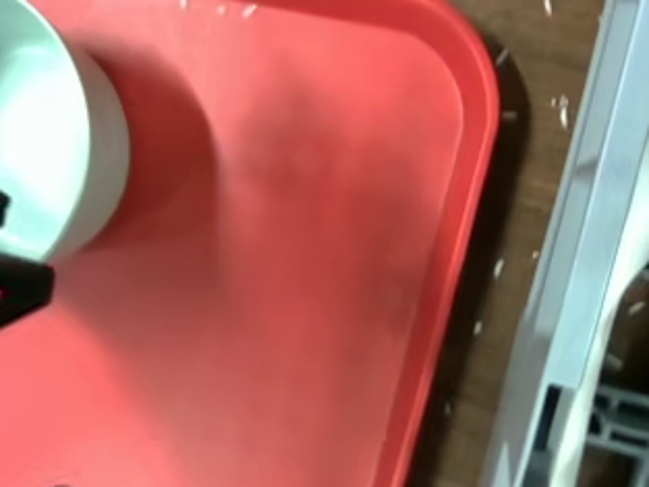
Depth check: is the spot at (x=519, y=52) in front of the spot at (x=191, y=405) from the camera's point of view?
Yes.
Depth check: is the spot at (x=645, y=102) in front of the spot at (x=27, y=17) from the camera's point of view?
Yes.
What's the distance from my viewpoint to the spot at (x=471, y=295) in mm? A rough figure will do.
Depth: 259 millimetres.
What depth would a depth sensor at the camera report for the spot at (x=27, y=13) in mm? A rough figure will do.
About 269 millimetres.
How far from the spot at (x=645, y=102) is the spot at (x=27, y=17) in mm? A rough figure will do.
Approximately 231 millimetres.
